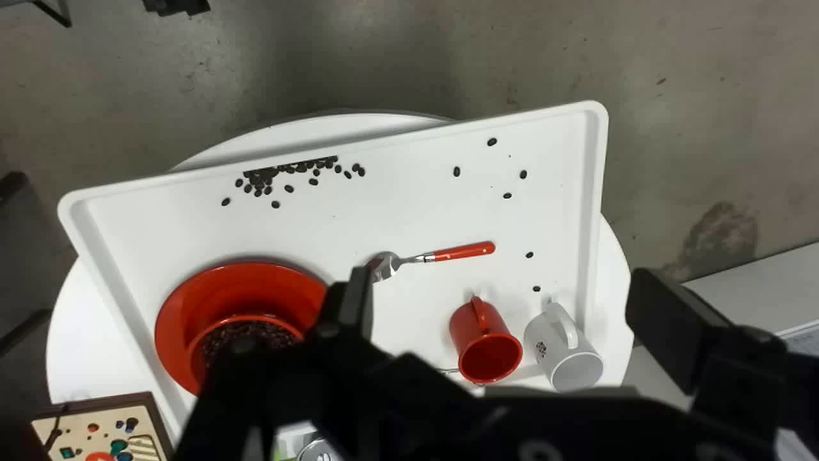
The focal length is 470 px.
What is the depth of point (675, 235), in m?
1.850
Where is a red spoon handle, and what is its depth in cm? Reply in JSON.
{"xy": [482, 248], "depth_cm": 64.9}
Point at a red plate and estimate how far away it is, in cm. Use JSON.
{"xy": [246, 289], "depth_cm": 60.0}
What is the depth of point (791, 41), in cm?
153.0
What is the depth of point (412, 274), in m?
0.656
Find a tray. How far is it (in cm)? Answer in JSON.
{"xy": [151, 228], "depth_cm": 56.9}
